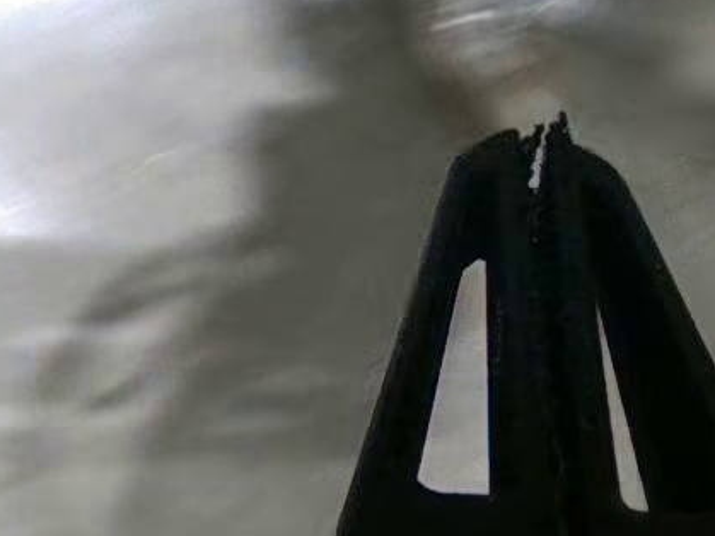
Can you tell how far the surface at x=128, y=89 is from the camera? [inches] A rough figure will do. Around 20 inches
From where this photo was taken, how far away is the surface at x=139, y=262? [inches] A rough figure will do. Around 21 inches
What's the depth of the surface at x=11, y=272 in this frame? [inches] A rough figure will do. Around 21 inches
